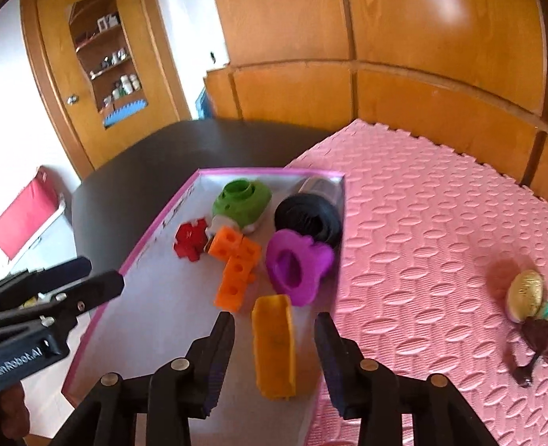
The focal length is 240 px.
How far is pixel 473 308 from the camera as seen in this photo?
152mm

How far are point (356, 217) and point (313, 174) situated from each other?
6.7cm

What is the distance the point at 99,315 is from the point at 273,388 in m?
0.17

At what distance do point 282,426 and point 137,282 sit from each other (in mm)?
192

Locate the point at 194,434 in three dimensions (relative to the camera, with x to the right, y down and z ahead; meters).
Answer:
(-0.055, 0.141, 0.112)

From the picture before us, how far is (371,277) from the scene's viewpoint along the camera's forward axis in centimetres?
19.4

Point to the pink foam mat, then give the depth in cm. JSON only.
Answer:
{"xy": [438, 234], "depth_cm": 21.8}

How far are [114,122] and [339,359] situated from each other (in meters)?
2.09

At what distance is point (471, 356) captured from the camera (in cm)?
12.3

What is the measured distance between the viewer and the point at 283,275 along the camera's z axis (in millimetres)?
185

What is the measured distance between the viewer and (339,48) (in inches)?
15.50

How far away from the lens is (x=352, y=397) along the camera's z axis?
0.06 m

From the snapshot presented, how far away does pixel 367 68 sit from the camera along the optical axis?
388mm

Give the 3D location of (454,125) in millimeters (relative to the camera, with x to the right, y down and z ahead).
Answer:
(325, -191, 330)

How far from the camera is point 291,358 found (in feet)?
0.42

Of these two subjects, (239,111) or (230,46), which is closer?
(230,46)

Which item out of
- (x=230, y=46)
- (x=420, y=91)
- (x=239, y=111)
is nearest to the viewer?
(x=420, y=91)

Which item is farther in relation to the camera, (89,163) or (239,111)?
(89,163)

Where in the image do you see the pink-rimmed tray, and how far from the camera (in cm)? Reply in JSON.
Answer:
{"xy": [153, 234], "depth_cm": 23.9}
